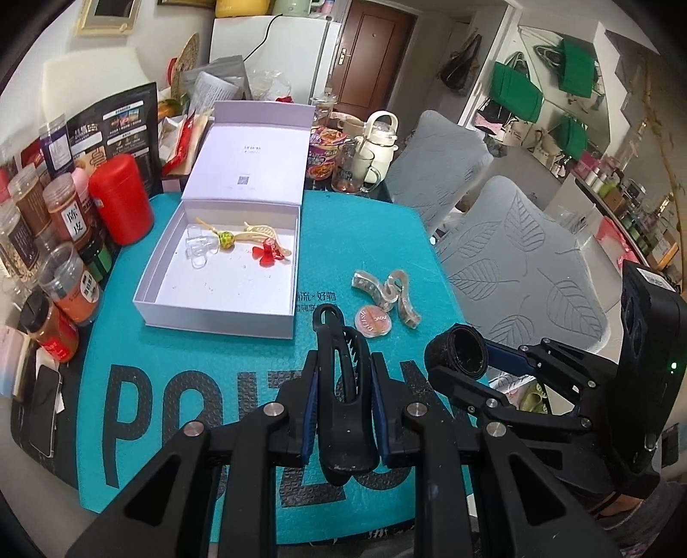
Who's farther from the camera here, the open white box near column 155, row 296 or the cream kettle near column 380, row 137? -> The cream kettle
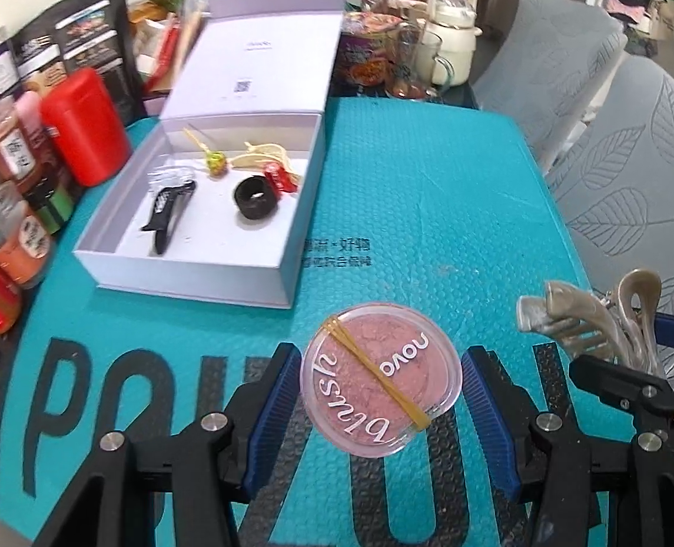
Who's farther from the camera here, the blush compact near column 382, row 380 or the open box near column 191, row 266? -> The open box
